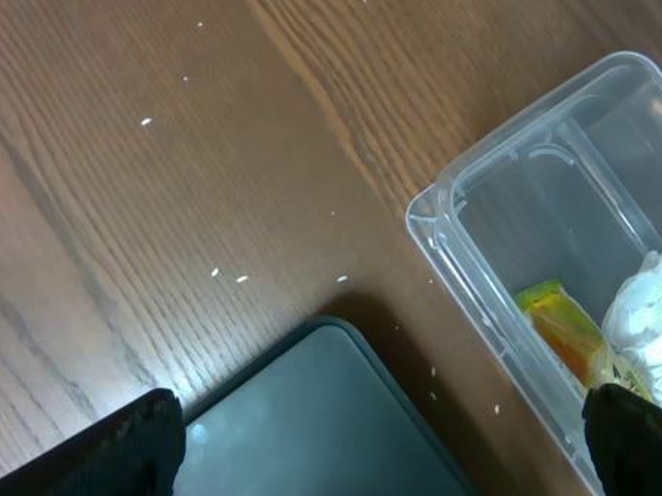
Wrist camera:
**What distance separates point (496, 39) from point (302, 91)? (in metres)**
0.145 meters

**Not the pixel distance, the real one: how far is point (31, 354) from point (64, 73)? (in metres)**
0.190 meters

**Give the depth of point (234, 483) relative to the camera. (in metres)**
0.317 meters

**What's the depth of point (496, 39) in this frame? (in metres)**
0.334 meters

**How far is point (31, 354) from where the picture was taken? (in metres)**
0.333 meters

